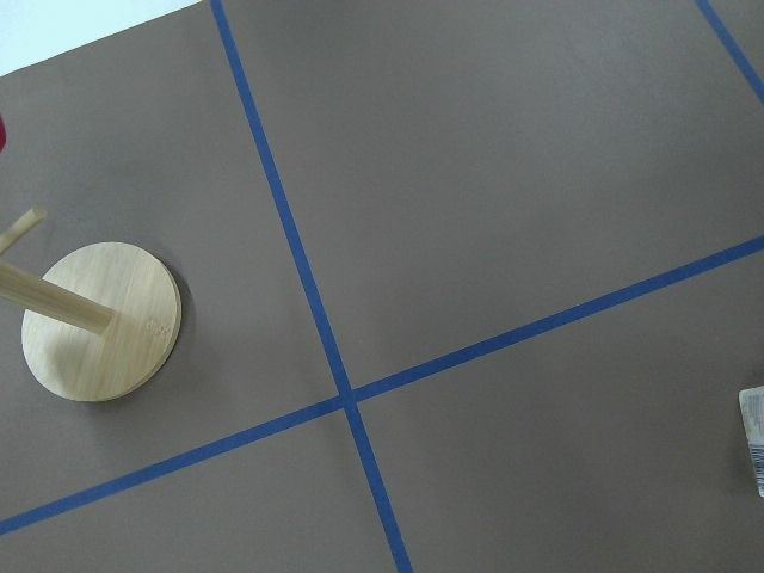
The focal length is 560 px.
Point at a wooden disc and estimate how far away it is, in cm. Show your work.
Position in the image: (80, 364)
Opposite edges: (64, 396), (140, 249)
Span in the image = √((140 − 64)² + (396 − 249)²) = 165 px
Physical span ≈ 12.6 cm
Distance from the camera = focal length × physical span ÷ span in the image = 560 × 12.6 ÷ 165 = 42.8 cm
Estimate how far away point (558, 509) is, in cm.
38.1
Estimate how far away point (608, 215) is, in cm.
43.5
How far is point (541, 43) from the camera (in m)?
0.481
